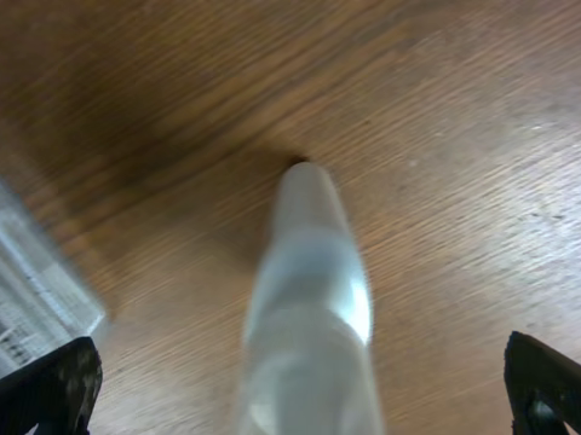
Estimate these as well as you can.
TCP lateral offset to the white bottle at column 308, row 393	right by 0.4 cm
